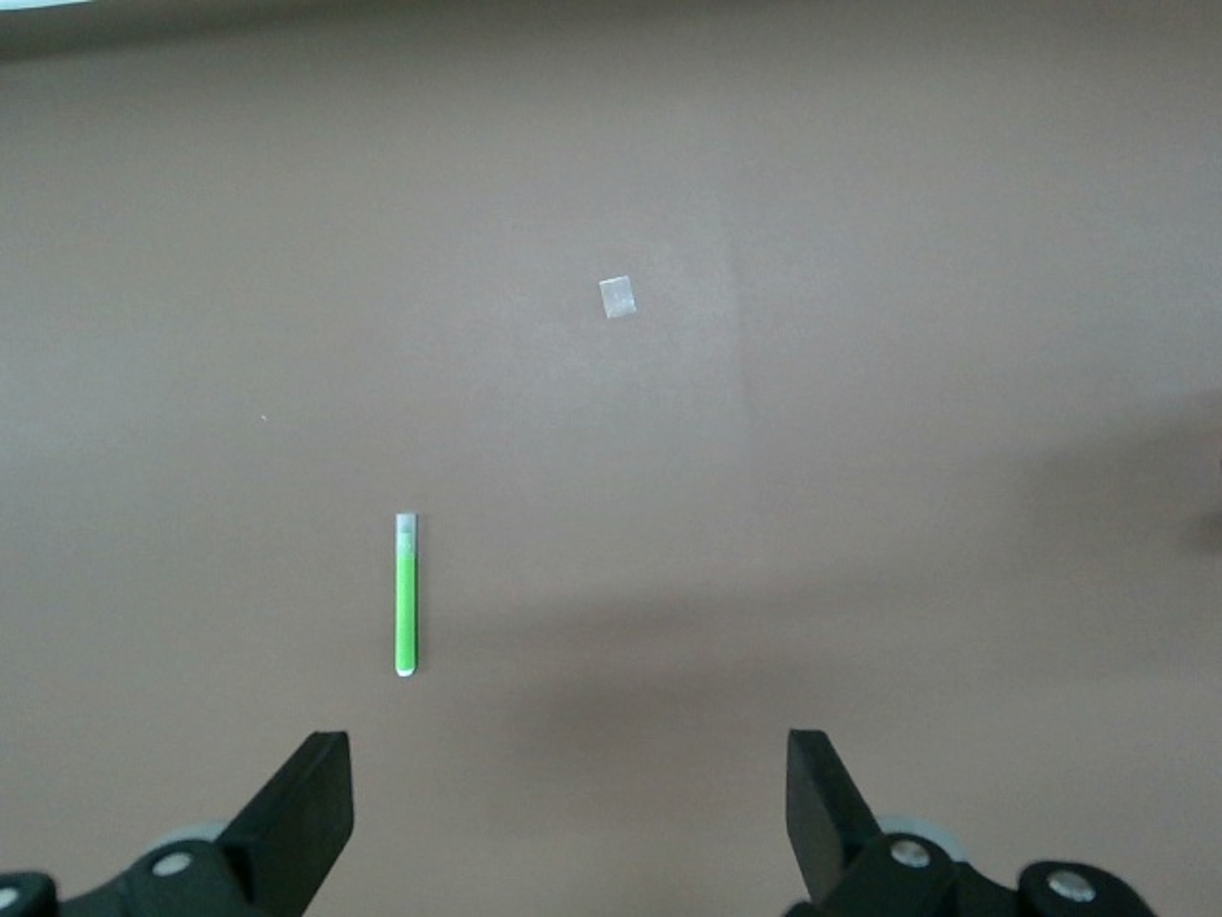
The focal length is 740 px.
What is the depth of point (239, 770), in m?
0.591
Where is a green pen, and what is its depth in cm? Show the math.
Pixel: (405, 595)
Endpoints: (406, 514), (406, 675)
Size in the image = 675 − 514 = 161 px
Actual size ≈ 12.7 cm
Distance = focal length × actual size ÷ size in the image = 740 × 12.7 ÷ 161 = 58.4 cm
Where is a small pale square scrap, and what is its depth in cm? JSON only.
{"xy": [615, 295], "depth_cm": 56.8}
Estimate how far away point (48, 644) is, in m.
0.596
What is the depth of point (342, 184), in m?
0.571
